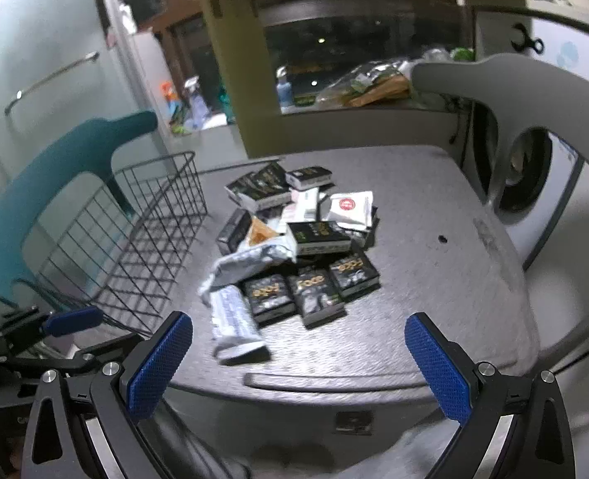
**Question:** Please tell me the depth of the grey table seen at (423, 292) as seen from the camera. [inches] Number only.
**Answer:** 9.7

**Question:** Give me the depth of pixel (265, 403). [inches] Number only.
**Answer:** 8.1

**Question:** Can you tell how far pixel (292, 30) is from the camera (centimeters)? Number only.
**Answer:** 75.1

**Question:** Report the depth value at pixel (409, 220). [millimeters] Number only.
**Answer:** 319

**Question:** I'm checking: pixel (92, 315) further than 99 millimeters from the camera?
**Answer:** yes

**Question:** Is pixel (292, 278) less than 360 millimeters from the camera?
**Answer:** yes

